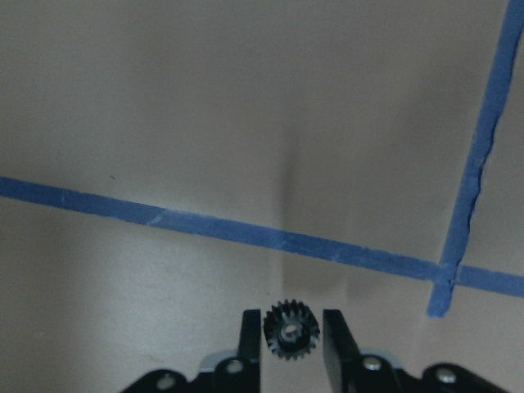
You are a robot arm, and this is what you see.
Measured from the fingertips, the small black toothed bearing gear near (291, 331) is 6mm away.
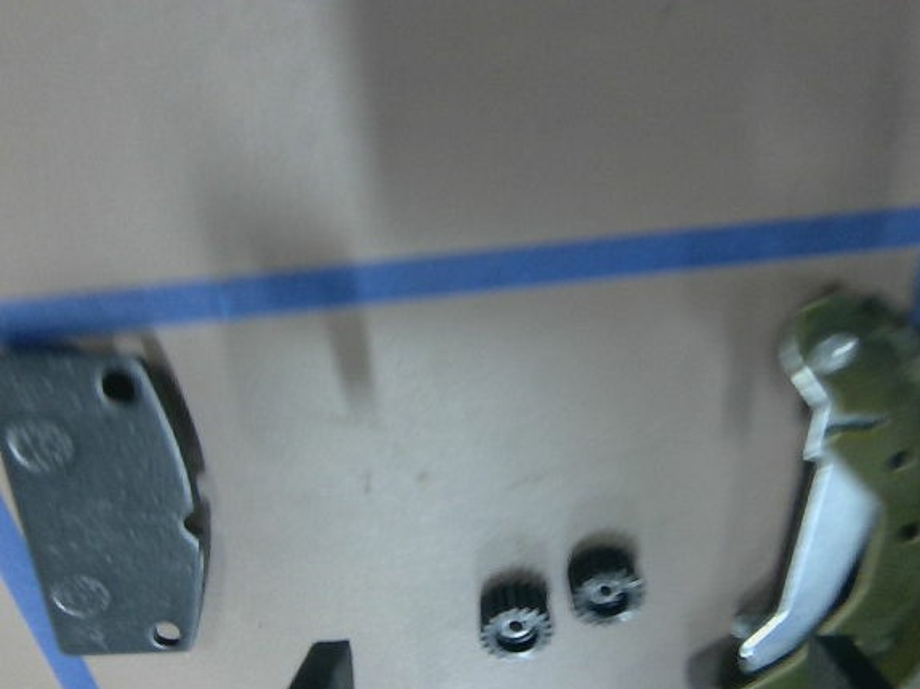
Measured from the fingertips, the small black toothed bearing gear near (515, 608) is 54mm away.
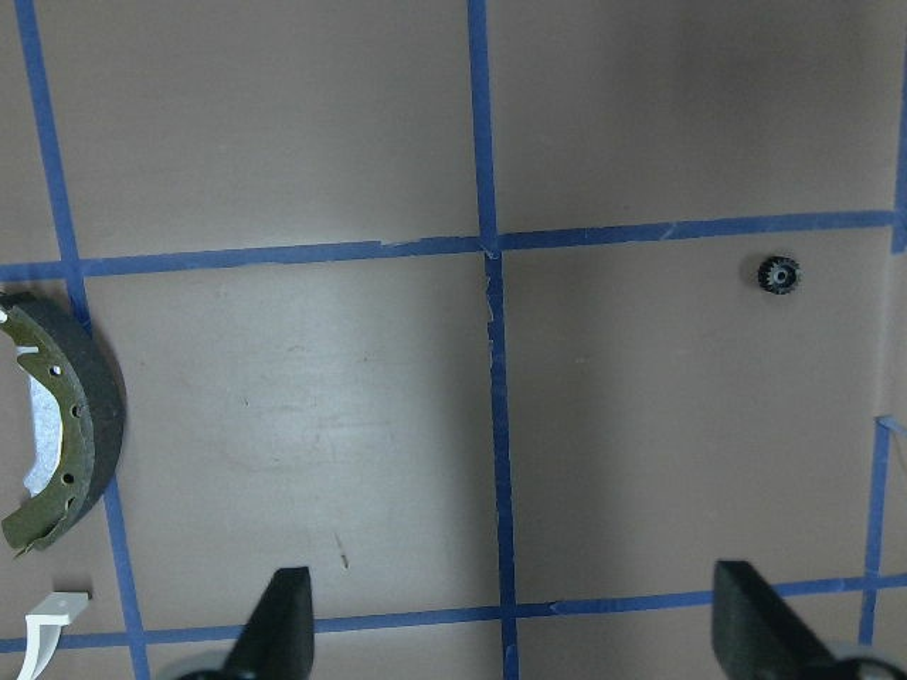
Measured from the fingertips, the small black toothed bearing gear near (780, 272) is 302mm away.
